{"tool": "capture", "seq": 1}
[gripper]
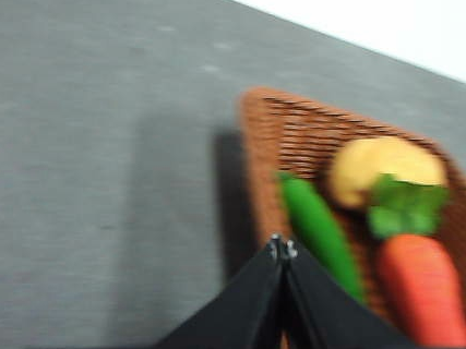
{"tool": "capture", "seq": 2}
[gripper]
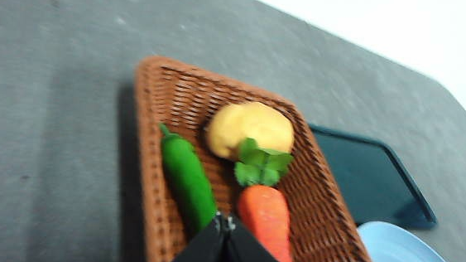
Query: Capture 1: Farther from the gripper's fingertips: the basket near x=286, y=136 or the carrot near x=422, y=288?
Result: The basket.
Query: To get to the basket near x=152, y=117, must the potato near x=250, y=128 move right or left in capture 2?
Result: Left.
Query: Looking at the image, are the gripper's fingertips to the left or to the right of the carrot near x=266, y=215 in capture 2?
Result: Left.
